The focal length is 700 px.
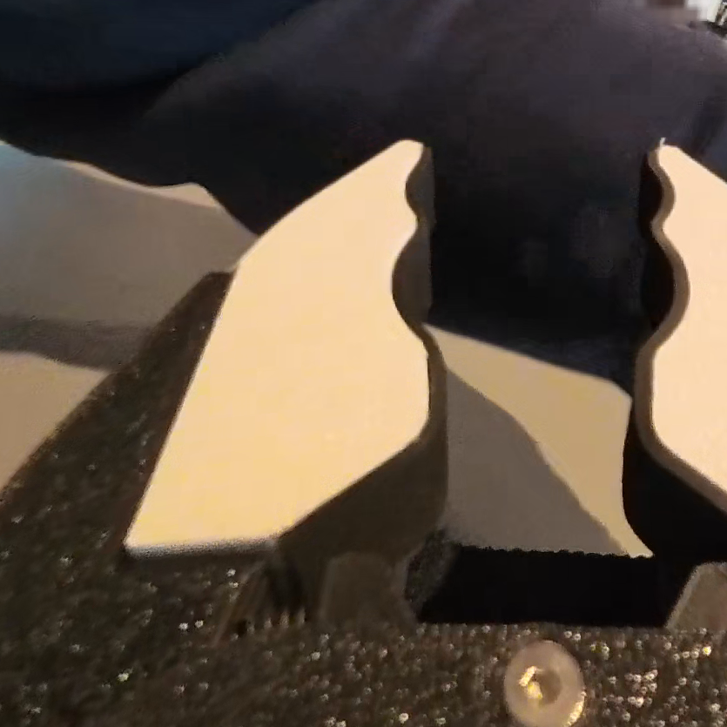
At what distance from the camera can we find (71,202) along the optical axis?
0.348 metres

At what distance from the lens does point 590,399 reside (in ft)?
1.131

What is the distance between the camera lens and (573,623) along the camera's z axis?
0.755ft

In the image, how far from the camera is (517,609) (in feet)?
0.767

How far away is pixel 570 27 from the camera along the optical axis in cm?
16.4

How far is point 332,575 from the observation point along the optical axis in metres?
0.068

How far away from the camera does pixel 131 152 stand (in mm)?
219
